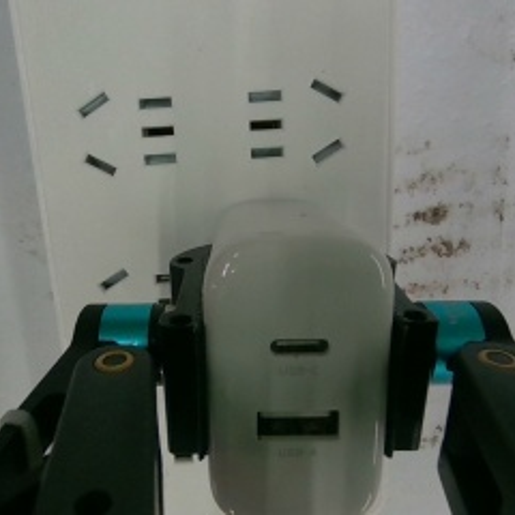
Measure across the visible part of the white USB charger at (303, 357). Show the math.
True size ≈ 3.0 cm
Opposite edges: (209, 357), (389, 357)
Apparent size = 389 - 209 = 180 px
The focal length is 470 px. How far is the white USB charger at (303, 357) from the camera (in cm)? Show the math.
Distance from the camera = focal length * true size / apparent size = 470 * 3.0 / 180 = 7.8 cm
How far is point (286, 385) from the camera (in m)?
0.078
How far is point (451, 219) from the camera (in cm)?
14.2
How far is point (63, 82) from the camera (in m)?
0.106
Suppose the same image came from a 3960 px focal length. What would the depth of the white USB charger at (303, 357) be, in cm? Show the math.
Distance from the camera = focal length * true size / apparent size = 3960 * 3.0 / 180 = 66.0 cm
